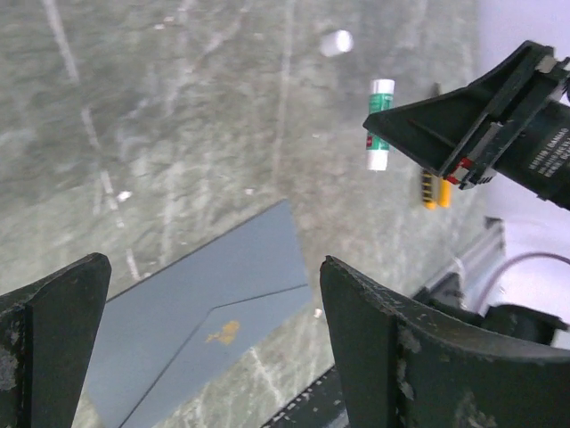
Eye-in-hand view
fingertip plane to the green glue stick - 8 in
